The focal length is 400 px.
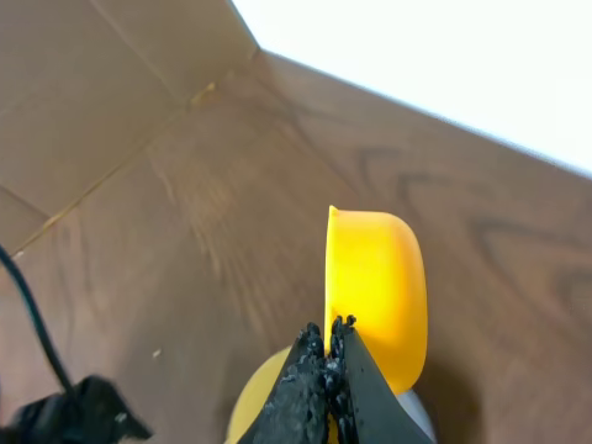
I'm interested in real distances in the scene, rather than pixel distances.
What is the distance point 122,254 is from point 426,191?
0.510 m

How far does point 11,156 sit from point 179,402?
66.2 centimetres

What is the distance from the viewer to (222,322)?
0.487 metres

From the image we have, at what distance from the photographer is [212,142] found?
0.771m

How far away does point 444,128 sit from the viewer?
492mm

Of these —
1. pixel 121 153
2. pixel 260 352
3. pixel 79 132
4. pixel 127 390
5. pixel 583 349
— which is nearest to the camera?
pixel 583 349

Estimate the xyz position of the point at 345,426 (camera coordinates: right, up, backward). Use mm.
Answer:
(7, -30, -59)

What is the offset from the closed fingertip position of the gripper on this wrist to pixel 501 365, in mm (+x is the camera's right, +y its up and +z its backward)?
(159, -80, -215)

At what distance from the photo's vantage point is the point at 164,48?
84.7 centimetres

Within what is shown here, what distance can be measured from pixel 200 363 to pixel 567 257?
393 millimetres

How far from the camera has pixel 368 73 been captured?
598 millimetres

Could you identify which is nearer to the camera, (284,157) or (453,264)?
(453,264)

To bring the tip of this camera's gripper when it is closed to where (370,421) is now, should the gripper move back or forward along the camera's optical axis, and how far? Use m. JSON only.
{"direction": "back", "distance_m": 0.037}

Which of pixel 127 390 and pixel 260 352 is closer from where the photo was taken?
pixel 260 352

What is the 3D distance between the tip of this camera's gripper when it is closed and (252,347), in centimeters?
36.7

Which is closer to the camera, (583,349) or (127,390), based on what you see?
(583,349)

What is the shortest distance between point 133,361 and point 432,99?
0.511 meters

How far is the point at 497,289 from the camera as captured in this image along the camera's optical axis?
34.6 centimetres

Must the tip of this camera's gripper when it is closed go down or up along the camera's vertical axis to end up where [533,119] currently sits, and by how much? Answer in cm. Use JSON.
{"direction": "up", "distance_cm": 13.6}

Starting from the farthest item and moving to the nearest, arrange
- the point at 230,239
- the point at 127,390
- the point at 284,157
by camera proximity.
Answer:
the point at 284,157 > the point at 230,239 > the point at 127,390

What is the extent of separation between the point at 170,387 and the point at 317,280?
0.210m

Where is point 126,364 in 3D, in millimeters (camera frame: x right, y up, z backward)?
(-218, -184, -527)

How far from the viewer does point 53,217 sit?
90.9cm

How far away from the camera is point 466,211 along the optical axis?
407 millimetres

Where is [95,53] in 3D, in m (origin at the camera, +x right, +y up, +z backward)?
(-0.393, 0.331, -0.799)

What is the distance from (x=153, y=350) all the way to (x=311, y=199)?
281 millimetres

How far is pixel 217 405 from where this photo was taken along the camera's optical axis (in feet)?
1.383
